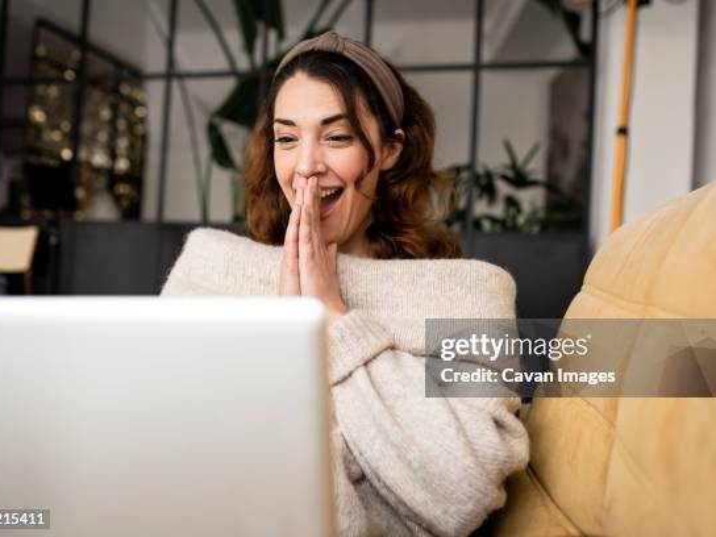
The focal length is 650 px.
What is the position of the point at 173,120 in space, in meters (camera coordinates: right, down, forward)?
(-1.94, -1.55, 6.77)

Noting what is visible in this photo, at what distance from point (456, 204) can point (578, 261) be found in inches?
30.1

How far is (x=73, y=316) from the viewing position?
1.25 ft

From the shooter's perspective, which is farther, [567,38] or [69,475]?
[567,38]

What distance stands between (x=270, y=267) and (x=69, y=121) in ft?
20.1

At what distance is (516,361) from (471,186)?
10.3 feet

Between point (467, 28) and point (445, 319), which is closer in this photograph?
point (445, 319)

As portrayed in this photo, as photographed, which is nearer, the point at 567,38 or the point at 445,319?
the point at 445,319

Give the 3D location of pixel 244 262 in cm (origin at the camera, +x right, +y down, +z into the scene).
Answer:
(-18, -1, 105)

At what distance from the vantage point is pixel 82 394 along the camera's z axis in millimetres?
391

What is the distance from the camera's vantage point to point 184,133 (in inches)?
268

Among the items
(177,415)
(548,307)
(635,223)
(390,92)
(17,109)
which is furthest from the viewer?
(17,109)

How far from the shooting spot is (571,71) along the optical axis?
18.9 ft

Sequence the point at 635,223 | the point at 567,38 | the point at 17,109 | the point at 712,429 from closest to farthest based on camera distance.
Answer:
the point at 712,429 < the point at 635,223 < the point at 567,38 < the point at 17,109

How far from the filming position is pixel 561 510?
2.39ft

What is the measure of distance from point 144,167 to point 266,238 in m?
5.76

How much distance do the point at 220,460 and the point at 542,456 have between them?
1.82ft

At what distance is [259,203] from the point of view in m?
1.29

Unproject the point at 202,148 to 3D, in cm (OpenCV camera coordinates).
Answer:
(-162, -125, 672)

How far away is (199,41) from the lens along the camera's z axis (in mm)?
6752

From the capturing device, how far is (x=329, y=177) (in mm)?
1089

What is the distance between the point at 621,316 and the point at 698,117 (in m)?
2.91

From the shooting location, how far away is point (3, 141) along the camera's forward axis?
29.8 feet
